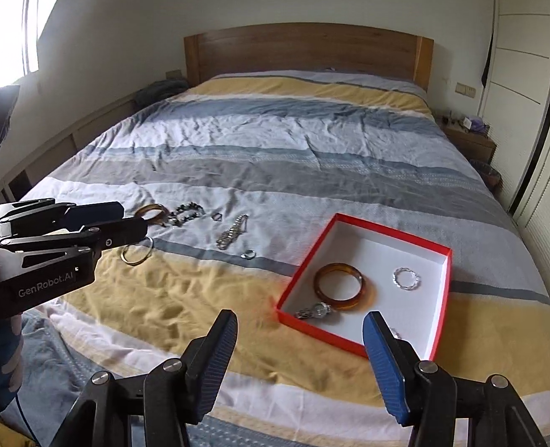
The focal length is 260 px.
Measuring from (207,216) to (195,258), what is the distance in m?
0.11

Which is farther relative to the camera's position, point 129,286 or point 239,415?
point 129,286

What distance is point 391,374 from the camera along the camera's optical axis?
0.07 m

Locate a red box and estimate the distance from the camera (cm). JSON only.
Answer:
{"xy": [446, 282], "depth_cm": 30.4}

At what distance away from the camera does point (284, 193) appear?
0.55 meters

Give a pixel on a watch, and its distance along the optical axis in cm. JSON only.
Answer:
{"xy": [315, 311], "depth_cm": 32.7}

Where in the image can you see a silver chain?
[231,234]

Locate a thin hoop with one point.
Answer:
[137,253]

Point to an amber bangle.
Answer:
[341,288]

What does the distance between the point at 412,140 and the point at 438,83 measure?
46.67 inches

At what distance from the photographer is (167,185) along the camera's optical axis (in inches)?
24.02

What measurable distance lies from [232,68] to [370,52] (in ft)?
3.38

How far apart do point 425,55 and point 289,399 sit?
200.7 cm

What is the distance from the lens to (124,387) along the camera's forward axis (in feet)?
0.22

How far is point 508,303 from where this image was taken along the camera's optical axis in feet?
0.93

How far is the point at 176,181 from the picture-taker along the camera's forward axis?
2.060ft

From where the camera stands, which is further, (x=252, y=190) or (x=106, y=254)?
(x=252, y=190)

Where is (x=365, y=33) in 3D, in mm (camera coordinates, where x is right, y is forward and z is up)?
(572, 1356, 1339)

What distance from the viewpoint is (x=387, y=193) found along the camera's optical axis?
534mm

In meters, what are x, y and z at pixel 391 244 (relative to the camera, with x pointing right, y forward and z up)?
(0.193, 0.400, -0.032)

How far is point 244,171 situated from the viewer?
644mm

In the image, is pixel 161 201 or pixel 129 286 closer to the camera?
pixel 129 286
